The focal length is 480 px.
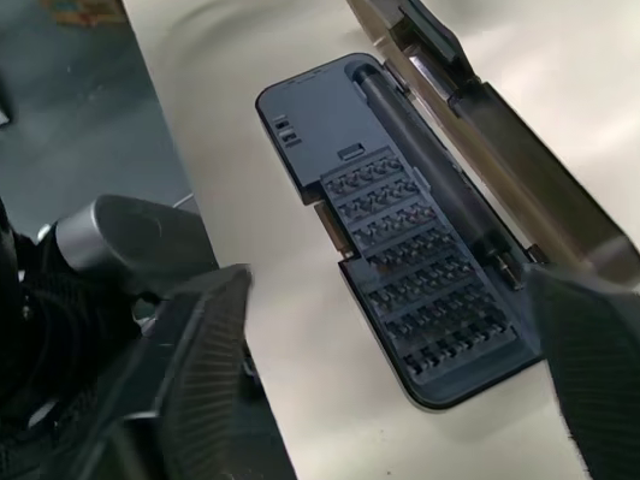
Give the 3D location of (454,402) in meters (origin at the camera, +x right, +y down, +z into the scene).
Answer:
(0.058, 0.070, 0.202)

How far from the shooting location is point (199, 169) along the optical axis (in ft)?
0.924

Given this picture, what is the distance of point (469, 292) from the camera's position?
0.732 feet

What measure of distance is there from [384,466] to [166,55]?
290 millimetres

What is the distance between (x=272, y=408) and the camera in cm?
21.5

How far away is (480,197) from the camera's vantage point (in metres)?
0.244

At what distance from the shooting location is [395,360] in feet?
0.702

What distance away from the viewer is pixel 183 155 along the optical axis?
0.287 meters

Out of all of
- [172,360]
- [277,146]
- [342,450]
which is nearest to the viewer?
[172,360]

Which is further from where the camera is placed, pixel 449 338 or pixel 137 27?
pixel 137 27

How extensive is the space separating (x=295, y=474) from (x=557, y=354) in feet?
0.494

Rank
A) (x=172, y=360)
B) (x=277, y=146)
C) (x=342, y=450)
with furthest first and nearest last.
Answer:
1. (x=277, y=146)
2. (x=342, y=450)
3. (x=172, y=360)

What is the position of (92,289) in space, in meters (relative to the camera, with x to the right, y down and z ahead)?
(-0.180, 0.039, 0.374)

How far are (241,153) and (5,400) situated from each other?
0.685 ft

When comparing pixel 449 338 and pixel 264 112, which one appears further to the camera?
pixel 264 112

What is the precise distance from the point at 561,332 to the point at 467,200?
0.165 meters

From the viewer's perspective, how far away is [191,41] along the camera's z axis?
0.332 meters

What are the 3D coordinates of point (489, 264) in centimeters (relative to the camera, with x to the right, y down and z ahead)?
(8.2, 1.2, 23.0)

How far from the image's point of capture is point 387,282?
230 millimetres

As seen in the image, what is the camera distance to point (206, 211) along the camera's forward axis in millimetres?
268

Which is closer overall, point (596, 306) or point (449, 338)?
point (596, 306)

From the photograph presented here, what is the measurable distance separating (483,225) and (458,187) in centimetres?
2.6

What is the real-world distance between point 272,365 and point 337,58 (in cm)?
20.2
